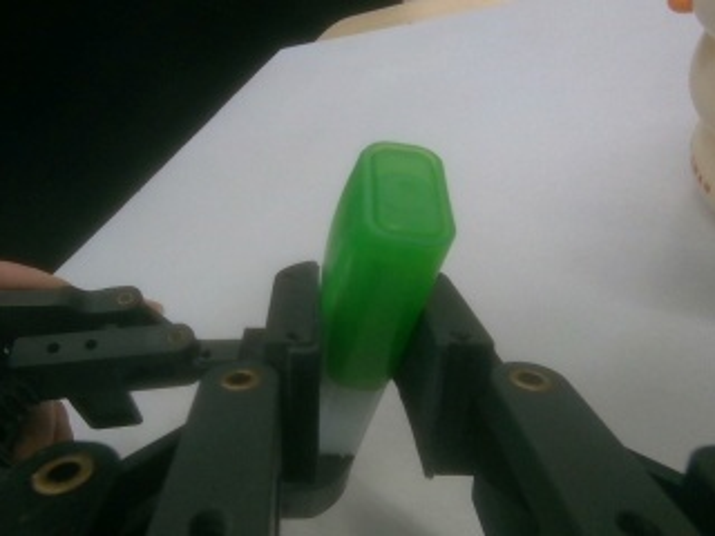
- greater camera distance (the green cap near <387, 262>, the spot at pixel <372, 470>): The spot at pixel <372, 470>.
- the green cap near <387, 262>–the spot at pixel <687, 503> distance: 4.8 centimetres.
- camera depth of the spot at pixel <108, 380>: 13.0 centimetres.
